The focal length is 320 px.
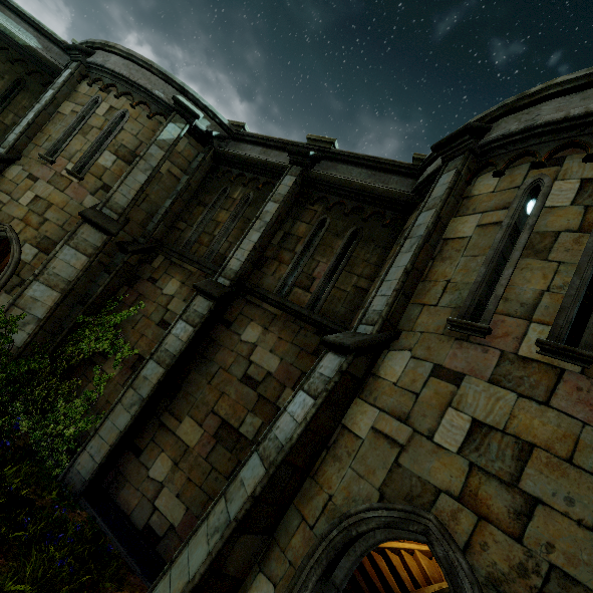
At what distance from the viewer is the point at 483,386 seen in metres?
3.76

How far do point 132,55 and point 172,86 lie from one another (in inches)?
56.5

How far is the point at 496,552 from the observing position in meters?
2.93

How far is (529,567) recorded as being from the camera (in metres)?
2.80

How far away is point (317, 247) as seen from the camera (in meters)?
8.30

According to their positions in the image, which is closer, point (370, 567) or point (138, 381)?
point (138, 381)

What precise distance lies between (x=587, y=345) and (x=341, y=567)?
3694mm

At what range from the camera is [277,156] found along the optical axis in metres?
9.91

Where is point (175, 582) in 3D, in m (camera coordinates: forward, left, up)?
(4.26, 1.65, -3.89)

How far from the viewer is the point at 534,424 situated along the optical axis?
3.32 m

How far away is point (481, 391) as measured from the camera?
12.3 feet

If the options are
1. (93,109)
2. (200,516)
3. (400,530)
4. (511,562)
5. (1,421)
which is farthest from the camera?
(93,109)

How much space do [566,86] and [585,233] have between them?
2.57 meters

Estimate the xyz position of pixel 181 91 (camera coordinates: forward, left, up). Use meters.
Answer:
(10.00, 3.57, 6.31)

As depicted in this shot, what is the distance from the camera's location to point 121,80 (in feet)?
32.7

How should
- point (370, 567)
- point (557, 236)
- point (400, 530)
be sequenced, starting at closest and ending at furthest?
point (400, 530), point (557, 236), point (370, 567)

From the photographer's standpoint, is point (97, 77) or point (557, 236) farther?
point (97, 77)

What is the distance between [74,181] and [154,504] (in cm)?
893

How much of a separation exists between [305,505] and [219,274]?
5696 mm

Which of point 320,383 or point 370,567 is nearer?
point 320,383

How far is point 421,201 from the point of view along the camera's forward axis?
24.2 feet

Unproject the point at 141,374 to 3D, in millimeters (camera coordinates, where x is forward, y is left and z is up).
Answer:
(7406, 3612, -1835)

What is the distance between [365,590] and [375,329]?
7931 millimetres
